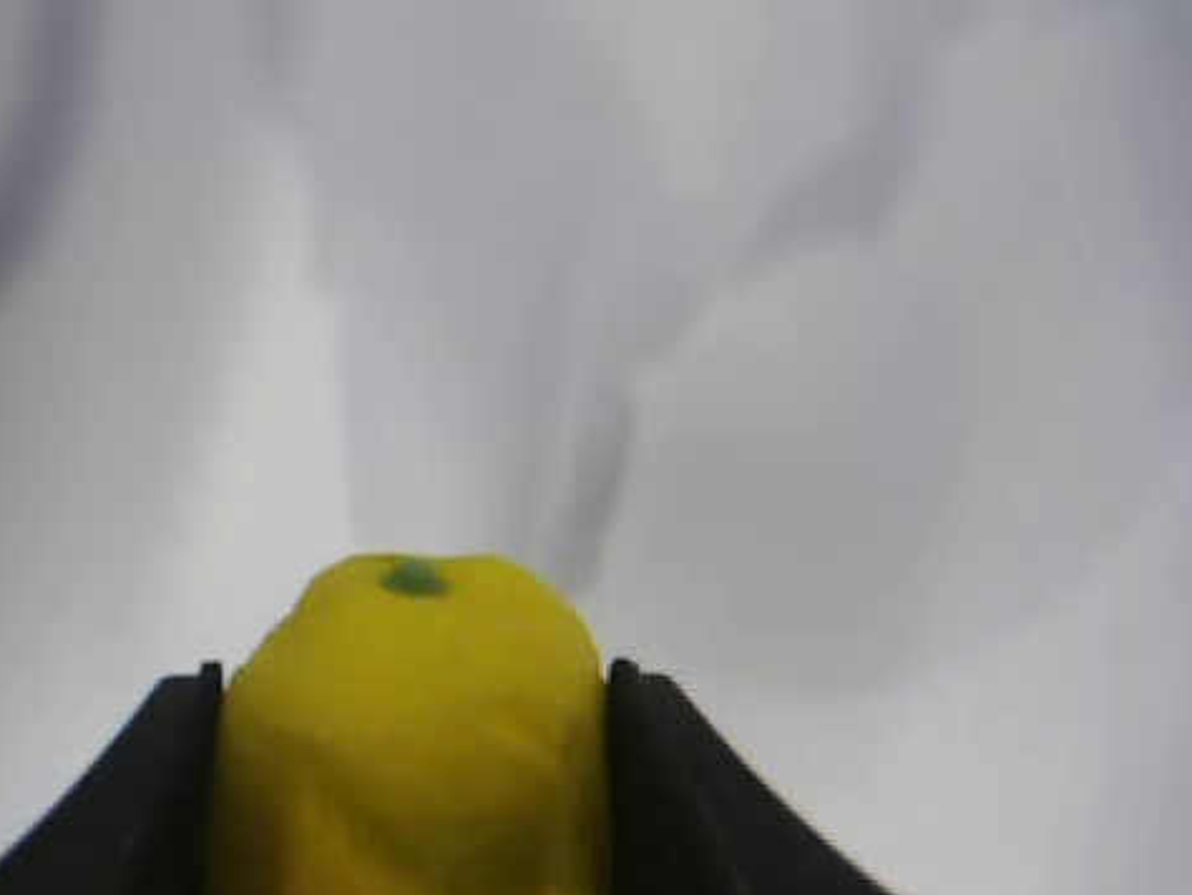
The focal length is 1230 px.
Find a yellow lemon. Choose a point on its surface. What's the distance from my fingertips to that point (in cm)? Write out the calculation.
Where the fingertips would meet: at (409, 756), depth ~ 12.1 cm
Yellow lemon: at (406, 851), depth ~ 10.1 cm
Ahead = object depth - fingertip depth = 10.1 - 12.1 = -2.0 cm
Right of the fingertips ~ 0.0 cm
Down from the fingertips ~ 0.3 cm
Distance = sqrt(ahead**2 + right**2 + down**2) = sqrt((-2.0)**2 + 0.0**2 + 0.3**2) = 2.0 cm
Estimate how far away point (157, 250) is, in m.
0.188
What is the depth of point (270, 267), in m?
0.185
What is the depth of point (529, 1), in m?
0.169
